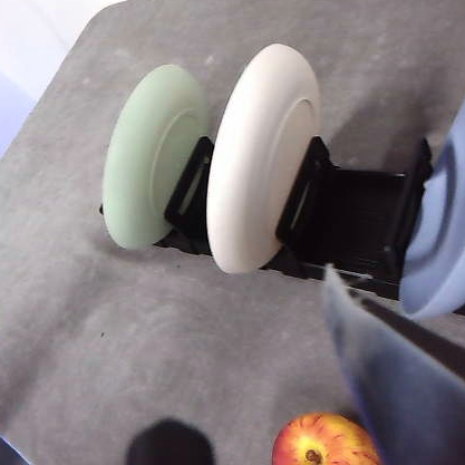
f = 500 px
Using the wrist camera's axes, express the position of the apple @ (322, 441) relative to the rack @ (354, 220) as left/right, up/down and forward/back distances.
7.3cm left, 14.5cm down, 13.4cm back
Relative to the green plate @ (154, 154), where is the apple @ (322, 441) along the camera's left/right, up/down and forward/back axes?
11.7cm right, 20.7cm down, 12.7cm back
